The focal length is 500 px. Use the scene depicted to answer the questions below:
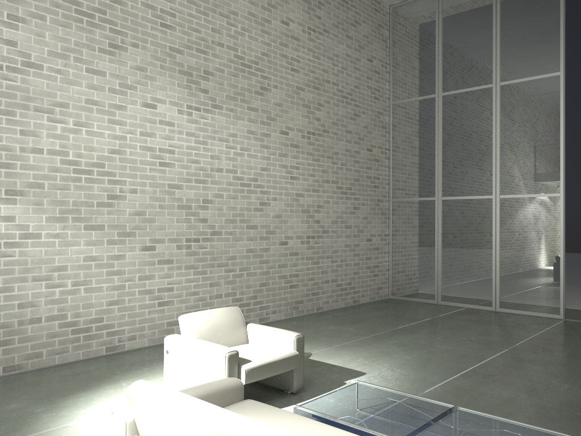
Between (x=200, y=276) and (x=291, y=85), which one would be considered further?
(x=291, y=85)

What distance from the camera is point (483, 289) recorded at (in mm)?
8973

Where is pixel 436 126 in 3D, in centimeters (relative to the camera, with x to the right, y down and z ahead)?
(278, -175, 961)

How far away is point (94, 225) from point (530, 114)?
7.09m

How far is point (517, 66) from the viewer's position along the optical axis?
340 inches

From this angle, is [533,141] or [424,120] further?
[424,120]

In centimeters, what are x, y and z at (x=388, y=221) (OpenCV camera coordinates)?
(200, 8, 1028)

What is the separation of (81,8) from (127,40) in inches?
23.3

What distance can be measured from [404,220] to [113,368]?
6.51 m

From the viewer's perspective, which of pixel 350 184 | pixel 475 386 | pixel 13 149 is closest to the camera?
pixel 475 386

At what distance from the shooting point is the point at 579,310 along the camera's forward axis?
9.01 metres

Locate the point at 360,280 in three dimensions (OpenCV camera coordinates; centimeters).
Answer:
(132, 119, 952)

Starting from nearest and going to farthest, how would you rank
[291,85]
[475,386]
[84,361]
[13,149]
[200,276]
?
[475,386]
[13,149]
[84,361]
[200,276]
[291,85]

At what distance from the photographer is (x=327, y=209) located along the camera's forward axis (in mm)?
8787

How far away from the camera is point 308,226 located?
841 centimetres

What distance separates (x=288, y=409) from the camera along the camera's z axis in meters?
4.13

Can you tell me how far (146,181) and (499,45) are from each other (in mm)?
6577

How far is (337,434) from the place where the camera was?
2631 millimetres

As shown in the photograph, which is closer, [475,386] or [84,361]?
[475,386]

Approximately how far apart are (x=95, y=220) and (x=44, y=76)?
5.24 ft

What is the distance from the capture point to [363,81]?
9647 mm

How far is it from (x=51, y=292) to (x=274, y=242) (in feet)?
11.1

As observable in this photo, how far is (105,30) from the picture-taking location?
5758mm
